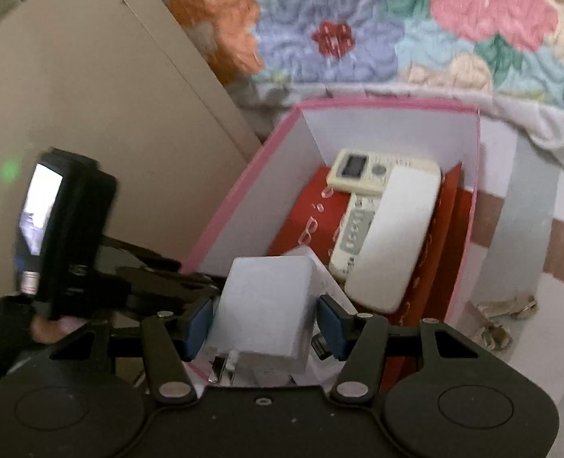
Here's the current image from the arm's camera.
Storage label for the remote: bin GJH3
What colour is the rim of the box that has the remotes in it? Pink
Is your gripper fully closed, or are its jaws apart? Jaws apart
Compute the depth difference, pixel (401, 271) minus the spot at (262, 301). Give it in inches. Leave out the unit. 4.5
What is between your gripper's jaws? A white, block-like object
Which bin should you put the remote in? GJH3
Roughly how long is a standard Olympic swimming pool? 50 metres
